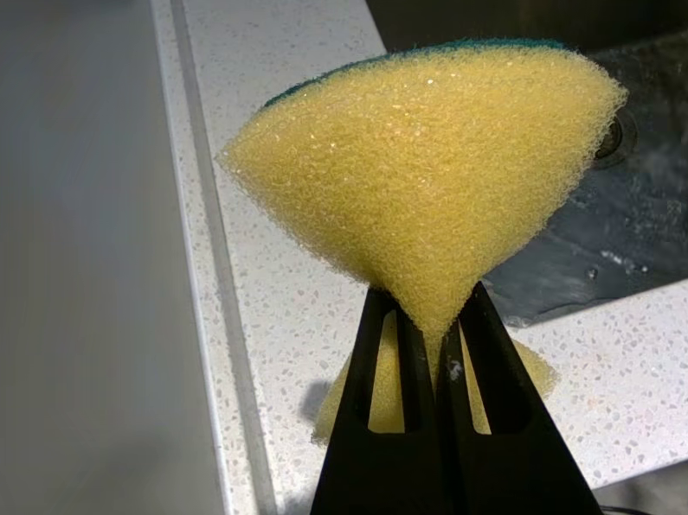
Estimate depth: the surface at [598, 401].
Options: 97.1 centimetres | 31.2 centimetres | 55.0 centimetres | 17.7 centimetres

31.2 centimetres

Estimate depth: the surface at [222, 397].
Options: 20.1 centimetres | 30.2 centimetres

30.2 centimetres

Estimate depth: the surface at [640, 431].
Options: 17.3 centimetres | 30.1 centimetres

30.1 centimetres

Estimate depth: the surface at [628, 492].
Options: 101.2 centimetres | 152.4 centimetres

101.2 centimetres

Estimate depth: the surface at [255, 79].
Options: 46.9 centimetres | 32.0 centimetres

46.9 centimetres

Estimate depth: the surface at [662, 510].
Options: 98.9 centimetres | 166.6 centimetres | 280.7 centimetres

98.9 centimetres

